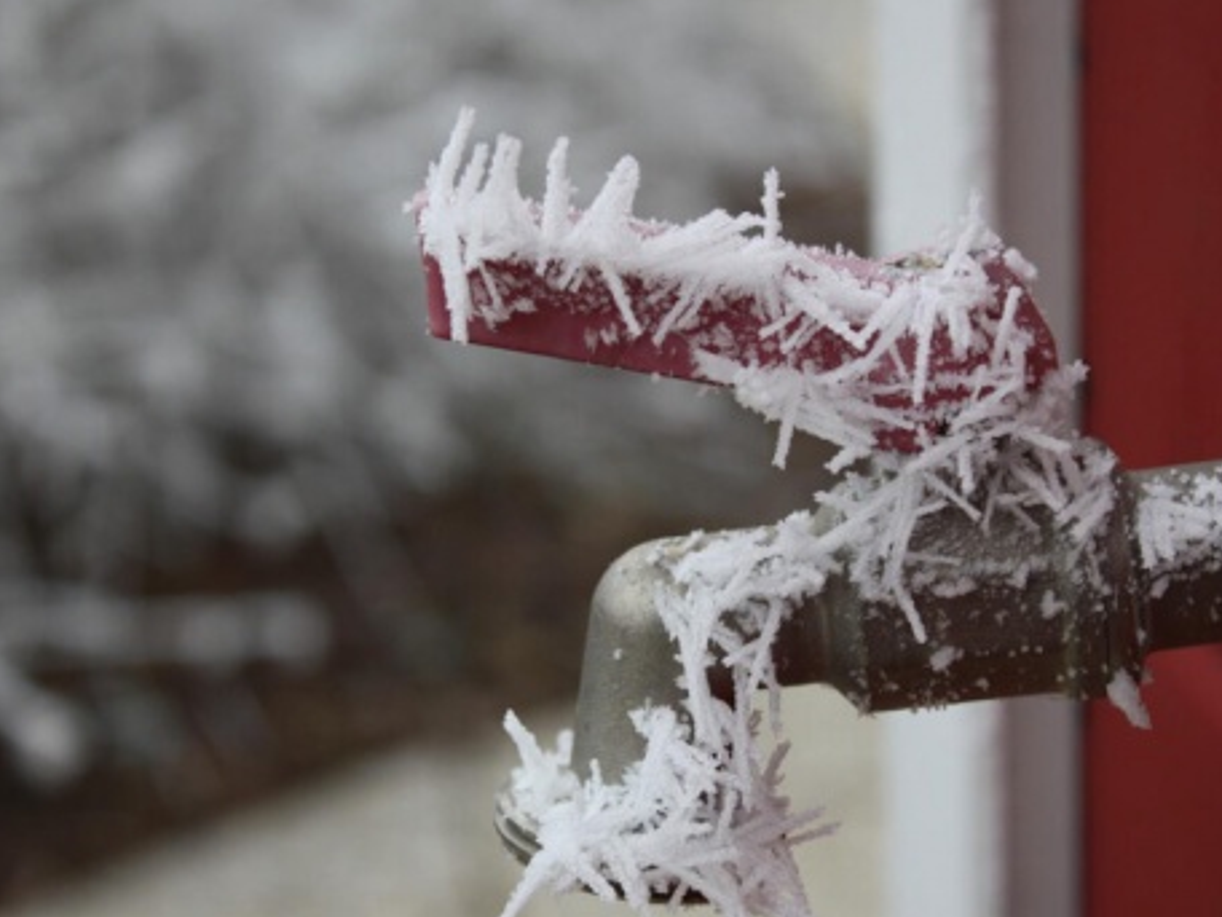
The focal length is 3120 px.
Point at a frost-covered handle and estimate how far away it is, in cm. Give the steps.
Location: (730, 298)
Edges: (424, 234), (1051, 368)
Apparent size = sqrt((1051 - 424)^2 + (368 - 234)^2) = 641 px
True size ≈ 9.7 cm
Depth = focal length * true size / apparent size = 3120 * 9.7 / 641 = 47.2 cm
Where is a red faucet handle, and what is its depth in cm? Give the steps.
Location: (757, 333)
Edges: (430, 307), (1057, 355)
Apparent size = sqrt((1057 - 430)^2 + (355 - 307)^2) = 629 px
True size ≈ 9.5 cm
Depth = focal length * true size / apparent size = 3120 * 9.5 / 629 = 47.1 cm
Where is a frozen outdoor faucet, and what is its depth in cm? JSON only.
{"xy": [880, 551], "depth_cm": 48.4}
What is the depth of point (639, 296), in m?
0.47
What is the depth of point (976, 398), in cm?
47.7
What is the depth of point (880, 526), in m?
0.49
